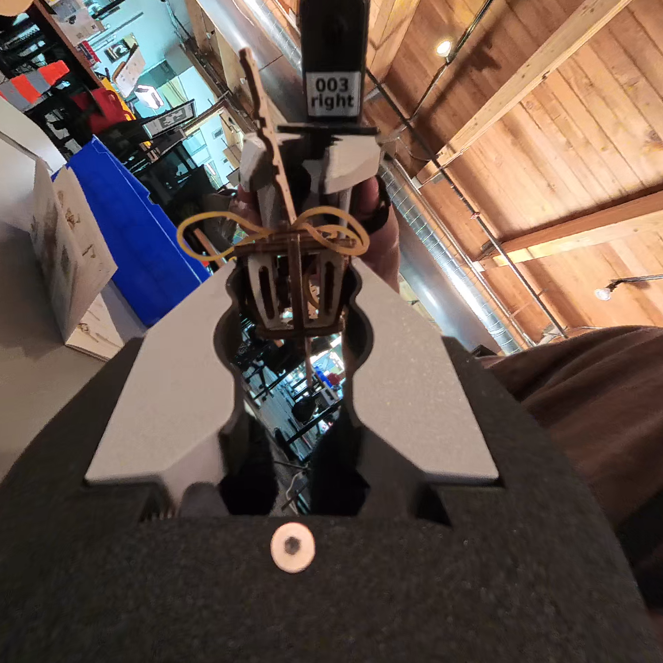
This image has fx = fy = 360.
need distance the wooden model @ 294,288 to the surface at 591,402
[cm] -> Just about 33 cm.
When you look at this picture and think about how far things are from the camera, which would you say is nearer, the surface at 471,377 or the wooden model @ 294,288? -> The surface at 471,377, it seems.
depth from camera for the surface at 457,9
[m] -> Roughly 2.77 m.
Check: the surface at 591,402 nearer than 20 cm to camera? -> No
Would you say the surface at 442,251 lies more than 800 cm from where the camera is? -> No
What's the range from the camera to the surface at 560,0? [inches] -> Estimated at 88 in.
